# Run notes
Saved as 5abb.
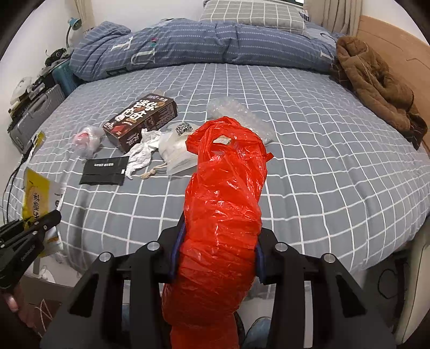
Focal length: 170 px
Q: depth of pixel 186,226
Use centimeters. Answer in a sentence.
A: That's 9.3 centimeters.
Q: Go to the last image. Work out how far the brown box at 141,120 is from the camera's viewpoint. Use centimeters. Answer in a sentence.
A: That's 28.2 centimeters.
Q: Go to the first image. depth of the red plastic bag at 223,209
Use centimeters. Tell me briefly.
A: 8.6 centimeters from the camera.
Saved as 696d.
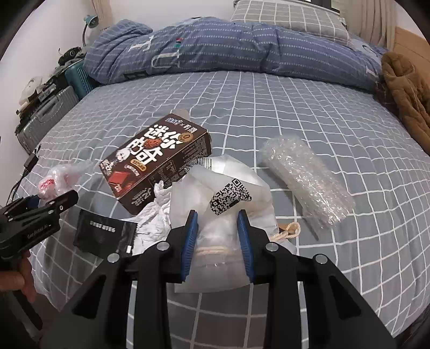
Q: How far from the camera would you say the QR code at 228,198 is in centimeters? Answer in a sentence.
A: It's 10.2 centimeters away.
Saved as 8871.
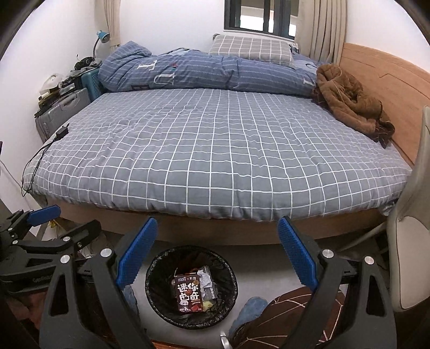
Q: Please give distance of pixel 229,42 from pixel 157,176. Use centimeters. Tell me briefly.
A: Approximately 121.5 centimeters.
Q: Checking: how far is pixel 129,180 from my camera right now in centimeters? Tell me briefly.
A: Estimated at 35.3 centimeters.
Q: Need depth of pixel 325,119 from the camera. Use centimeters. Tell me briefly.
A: 68.1 centimeters from the camera.
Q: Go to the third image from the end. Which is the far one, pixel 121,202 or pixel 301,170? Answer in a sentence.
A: My answer is pixel 301,170.
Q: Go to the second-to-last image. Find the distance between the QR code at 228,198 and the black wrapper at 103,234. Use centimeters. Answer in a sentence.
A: I get 18.7 centimeters.
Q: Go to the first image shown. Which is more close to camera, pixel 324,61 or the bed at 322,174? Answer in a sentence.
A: It looks like the bed at 322,174 is nearer.
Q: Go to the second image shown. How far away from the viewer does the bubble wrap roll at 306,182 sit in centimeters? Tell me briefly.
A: Around 16.6 centimeters.
